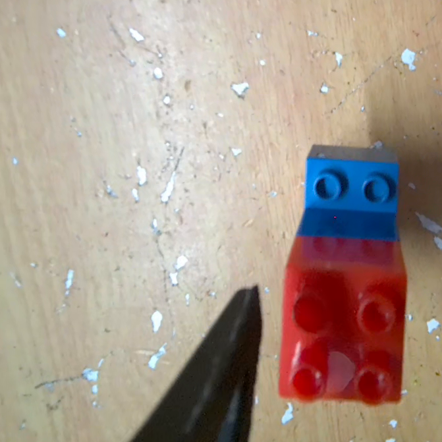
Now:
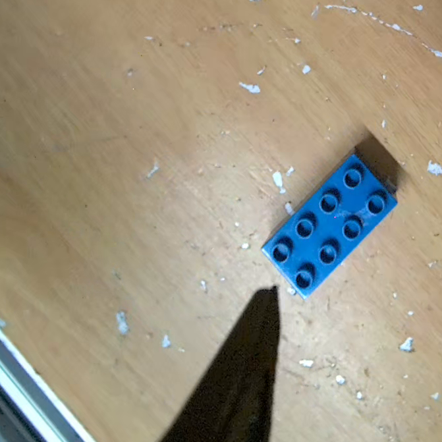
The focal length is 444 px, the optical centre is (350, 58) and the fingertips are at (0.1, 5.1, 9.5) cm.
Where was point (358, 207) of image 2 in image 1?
out of view
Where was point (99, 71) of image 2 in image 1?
out of view
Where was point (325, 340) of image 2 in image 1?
[166, 28]
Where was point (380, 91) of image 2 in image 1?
out of view
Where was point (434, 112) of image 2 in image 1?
out of view
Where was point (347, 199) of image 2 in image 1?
out of view
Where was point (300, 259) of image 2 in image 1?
out of view
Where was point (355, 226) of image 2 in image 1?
out of view
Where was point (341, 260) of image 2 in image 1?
out of view
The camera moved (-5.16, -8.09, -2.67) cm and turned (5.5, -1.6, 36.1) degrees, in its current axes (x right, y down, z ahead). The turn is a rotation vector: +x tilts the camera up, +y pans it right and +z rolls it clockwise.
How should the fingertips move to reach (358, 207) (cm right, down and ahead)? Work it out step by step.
In image 1: out of view, so can't triangulate
Depth by eye ≈ 21.4 cm
Right of the camera ≈ 0.4 cm
Down from the camera ≈ 6.7 cm
Offset = (right, down, depth) - fingertips = (0.4, 6.7, 21.4) - (0.1, 5.1, 9.5) = (0.3, 1.6, 11.9) cm
Between the fingers? no
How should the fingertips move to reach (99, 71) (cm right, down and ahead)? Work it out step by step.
In image 1: out of view, so can't triangulate
Depth by eye ≈ 23.9 cm
Right of the camera = (x - centre x) × depth / focal length = (99 - 350) × 23.9 / 444 = -13.5 cm
Down from the camera = (y - centre y) × depth / focal length = (71 - 58) × 23.9 / 444 = 0.7 cm
Offset = (right, down, depth) - fingertips = (-13.5, 0.7, 23.9) - (0.1, 5.1, 9.5) = (-13.6, -4.4, 14.4) cm
Between the fingers? no
